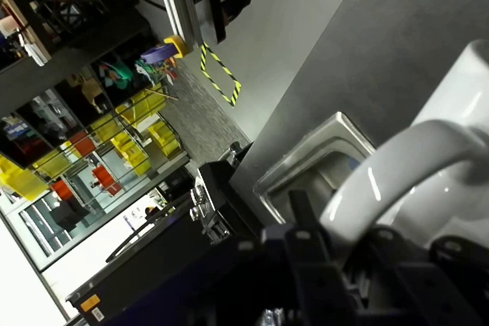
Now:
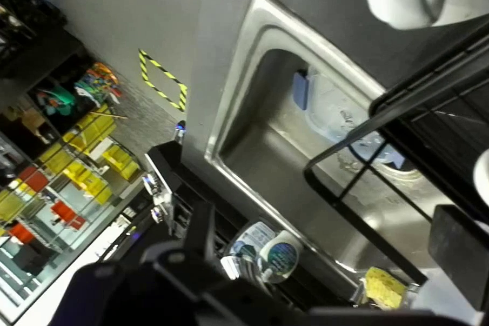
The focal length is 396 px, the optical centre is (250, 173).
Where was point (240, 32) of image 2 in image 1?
[314, 130]
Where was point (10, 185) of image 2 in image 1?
[61, 146]
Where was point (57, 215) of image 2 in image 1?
[96, 179]
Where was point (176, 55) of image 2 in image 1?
[237, 54]
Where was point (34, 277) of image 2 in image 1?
[66, 231]
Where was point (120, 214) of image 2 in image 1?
[155, 187]
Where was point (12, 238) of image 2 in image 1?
[53, 193]
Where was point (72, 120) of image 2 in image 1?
[127, 95]
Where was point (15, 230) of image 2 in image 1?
[57, 185]
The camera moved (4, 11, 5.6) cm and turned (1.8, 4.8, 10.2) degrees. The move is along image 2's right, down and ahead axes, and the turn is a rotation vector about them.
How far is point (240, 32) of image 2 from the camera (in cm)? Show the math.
Same point in image 1: (314, 130)
Lens distortion: small
Corrected for the turn = (314, 130) rotated by (-1.8, -4.8, -10.2) degrees = (273, 135)
Parallax in y = 135 - 32 = 103 px
Pixels from centre = 135 - 173 = -38 px
Depth = (focal length * move down - pixels from centre * move ahead) / parallax = (396 * 11 - (-38) * 5.6) / 103 = (4356 - (-212.8)) / 103 = 4568.8 / 103 = 44.4 cm
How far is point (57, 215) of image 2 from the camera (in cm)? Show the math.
Same point in image 1: (96, 179)
Lens distortion: small
Corrected for the turn = (96, 179) rotated by (-1.8, -4.8, -10.2) degrees = (61, 223)
Parallax in y = 223 - 215 = 8 px, too small to triangulate
Depth ≈ 555.1 cm
